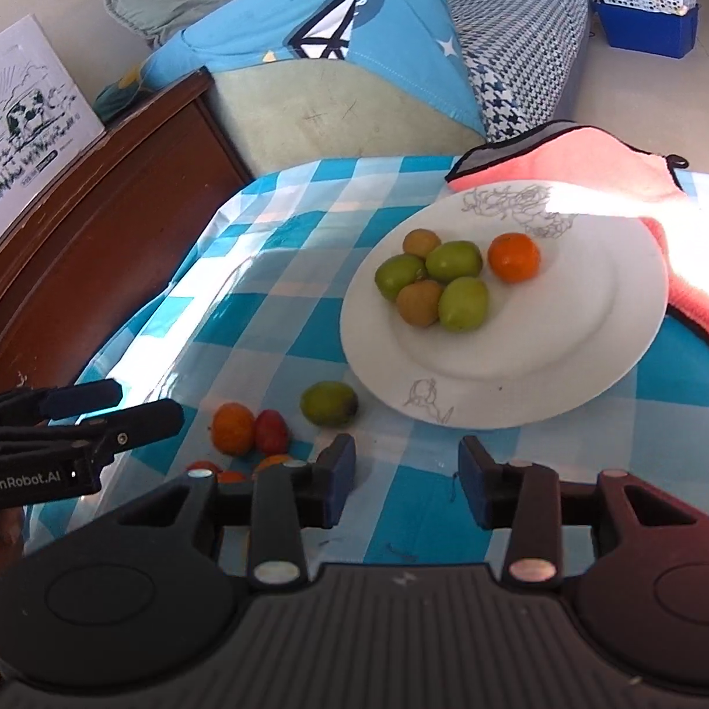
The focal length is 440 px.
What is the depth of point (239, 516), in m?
0.085
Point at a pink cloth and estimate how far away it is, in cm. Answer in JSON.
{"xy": [701, 277], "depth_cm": 19.7}
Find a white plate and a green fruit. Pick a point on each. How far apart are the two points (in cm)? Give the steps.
White plate: at (572, 324), depth ≈ 22.8 cm
Green fruit: at (328, 403), depth ≈ 23.2 cm
Gap in the image plane ≈ 14.1 cm
Depth gap = 23.2 - 22.8 = 0.4 cm
Total distance = √(gap in the image plane² + depth gap²) = √(14.1² + 0.4²) = 14.1 cm
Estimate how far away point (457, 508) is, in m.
0.197
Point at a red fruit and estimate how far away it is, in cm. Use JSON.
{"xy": [271, 432], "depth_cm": 24.1}
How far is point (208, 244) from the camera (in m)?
0.484
